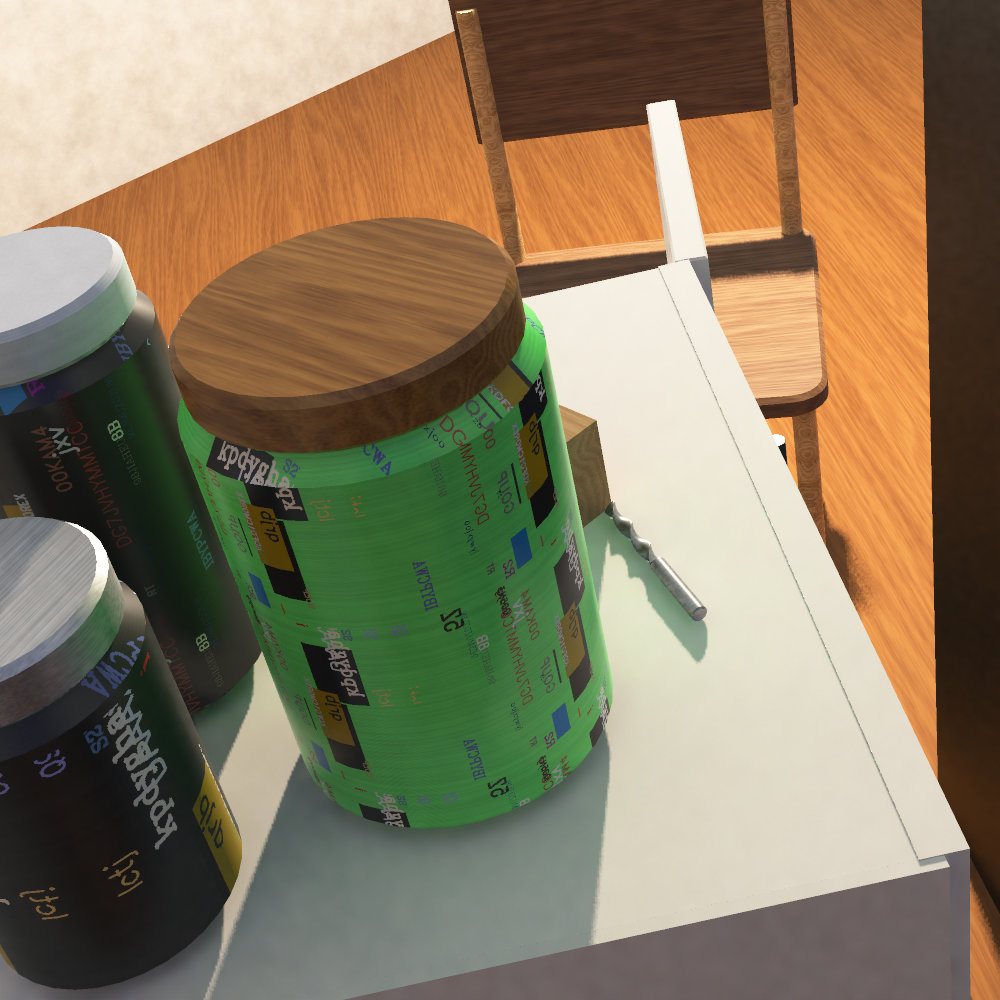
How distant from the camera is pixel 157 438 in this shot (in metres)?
0.407

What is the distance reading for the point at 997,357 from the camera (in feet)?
4.234

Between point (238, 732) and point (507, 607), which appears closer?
point (507, 607)

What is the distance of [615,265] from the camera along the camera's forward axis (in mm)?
2078

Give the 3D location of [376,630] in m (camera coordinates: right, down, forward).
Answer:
(-0.029, 0.030, 0.354)

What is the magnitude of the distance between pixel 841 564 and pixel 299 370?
6.415 feet

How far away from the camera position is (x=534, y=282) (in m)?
2.083

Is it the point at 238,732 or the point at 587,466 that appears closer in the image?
the point at 238,732

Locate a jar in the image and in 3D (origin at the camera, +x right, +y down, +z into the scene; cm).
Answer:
(399,515), at (-2.2, 0.3, 33.5)

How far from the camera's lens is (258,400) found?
0.325m

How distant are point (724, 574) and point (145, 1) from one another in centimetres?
353.9

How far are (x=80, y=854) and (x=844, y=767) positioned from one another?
190mm

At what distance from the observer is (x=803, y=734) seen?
0.406 m

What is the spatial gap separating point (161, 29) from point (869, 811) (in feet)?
12.005

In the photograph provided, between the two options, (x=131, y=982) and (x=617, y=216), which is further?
(x=617, y=216)

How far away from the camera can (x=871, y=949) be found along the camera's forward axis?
14.94 inches

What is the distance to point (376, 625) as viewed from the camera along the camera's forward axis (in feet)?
1.159

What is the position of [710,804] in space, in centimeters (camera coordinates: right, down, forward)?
(5.4, 7.8, 39.3)
